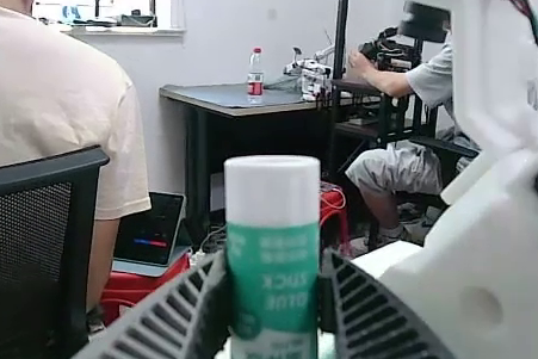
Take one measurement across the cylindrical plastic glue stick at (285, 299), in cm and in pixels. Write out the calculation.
True size ≈ 1.8 cm
Endpoints: (231, 300), (316, 299)
Size in pixels = √((316 - 231)² + (300 - 299)²) = 85 px
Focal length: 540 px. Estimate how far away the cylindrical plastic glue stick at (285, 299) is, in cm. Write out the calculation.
Depth = focal length · true size / size in pixels = 540 · 1.8 / 85 = 11.4 cm
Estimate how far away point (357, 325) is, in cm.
9.5
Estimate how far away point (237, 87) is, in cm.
233.5
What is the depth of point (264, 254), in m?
0.109
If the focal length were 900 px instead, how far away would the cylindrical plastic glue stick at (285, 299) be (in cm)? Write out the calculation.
Depth = focal length · true size / size in pixels = 900 · 1.8 / 85 = 19.1 cm
